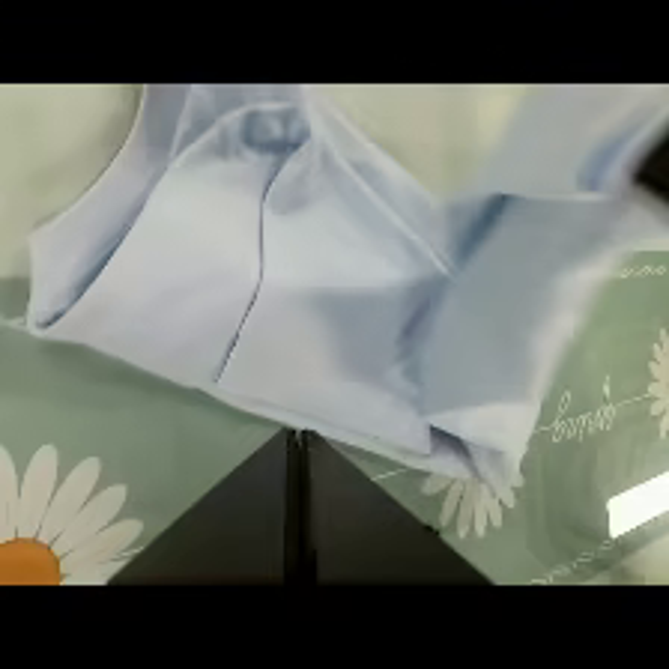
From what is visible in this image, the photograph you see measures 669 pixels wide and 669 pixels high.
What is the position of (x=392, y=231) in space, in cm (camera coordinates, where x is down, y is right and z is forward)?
(-7.1, 5.0, 44.4)

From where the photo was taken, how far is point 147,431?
0.339 m

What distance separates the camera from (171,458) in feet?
1.134

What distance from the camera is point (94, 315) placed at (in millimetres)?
325

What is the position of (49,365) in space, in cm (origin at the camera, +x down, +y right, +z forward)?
(0.9, -11.4, 31.2)

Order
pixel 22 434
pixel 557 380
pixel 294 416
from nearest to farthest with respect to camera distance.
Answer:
1. pixel 22 434
2. pixel 294 416
3. pixel 557 380

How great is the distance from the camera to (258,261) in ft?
1.260

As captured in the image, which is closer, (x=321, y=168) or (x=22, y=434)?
(x=22, y=434)

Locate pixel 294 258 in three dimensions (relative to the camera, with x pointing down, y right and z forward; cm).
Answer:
(-4.9, -1.0, 40.0)

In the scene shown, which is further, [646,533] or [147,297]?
[646,533]

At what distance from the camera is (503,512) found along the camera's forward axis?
50.7 centimetres

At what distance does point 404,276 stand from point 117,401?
20.4cm

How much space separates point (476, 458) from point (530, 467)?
0.064 meters

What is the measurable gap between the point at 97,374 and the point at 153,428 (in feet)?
0.124

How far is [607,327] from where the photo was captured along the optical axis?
2.002 ft

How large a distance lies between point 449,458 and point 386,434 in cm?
6.1

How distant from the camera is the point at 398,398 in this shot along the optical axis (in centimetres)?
44.5

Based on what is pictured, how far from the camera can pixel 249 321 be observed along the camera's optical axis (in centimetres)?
37.9

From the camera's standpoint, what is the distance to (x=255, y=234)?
384mm

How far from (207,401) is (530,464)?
10.98 inches

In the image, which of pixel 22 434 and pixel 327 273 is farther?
pixel 327 273

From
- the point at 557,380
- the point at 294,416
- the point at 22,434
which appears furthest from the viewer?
the point at 557,380

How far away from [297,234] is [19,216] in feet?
0.497
